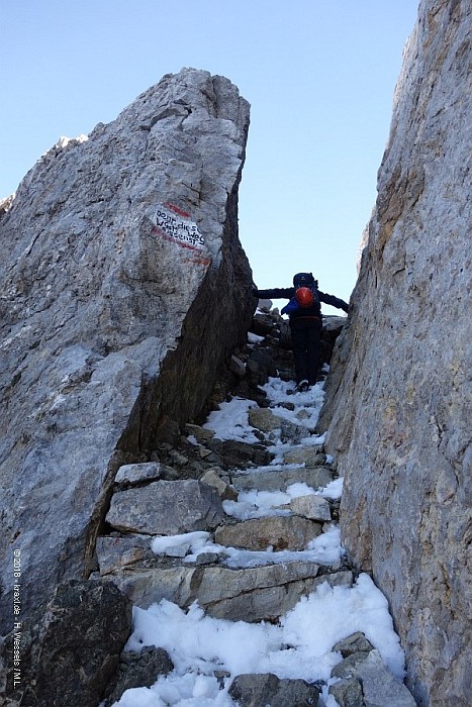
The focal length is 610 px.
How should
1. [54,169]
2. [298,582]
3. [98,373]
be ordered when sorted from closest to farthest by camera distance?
[298,582] < [98,373] < [54,169]

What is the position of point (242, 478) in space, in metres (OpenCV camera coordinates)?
(0.08, 1.58, 7.70)

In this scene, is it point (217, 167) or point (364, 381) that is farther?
point (217, 167)

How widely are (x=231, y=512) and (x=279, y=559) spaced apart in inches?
40.8

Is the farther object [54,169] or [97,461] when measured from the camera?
[54,169]

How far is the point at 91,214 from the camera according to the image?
1083cm

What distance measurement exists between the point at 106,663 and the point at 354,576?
2.28 metres

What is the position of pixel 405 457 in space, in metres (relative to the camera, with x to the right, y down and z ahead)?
(1.40, 0.85, 5.01)

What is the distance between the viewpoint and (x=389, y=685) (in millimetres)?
4227

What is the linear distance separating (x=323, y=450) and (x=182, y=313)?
2853mm

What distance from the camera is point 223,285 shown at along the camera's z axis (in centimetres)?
1116

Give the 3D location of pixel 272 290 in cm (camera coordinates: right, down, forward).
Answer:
(78, -136, 1307)

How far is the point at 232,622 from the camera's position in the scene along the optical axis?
5348 mm

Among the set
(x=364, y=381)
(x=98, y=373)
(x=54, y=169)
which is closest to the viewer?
(x=364, y=381)

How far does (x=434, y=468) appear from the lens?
14.5 feet

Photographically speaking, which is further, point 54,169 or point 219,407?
point 54,169

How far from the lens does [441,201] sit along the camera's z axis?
17.6 ft

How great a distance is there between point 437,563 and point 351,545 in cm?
177

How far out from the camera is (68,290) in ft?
32.1

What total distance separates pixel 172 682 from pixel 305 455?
169 inches

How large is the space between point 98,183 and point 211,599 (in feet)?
27.5

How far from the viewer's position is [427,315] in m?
5.16

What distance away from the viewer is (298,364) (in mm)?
11883
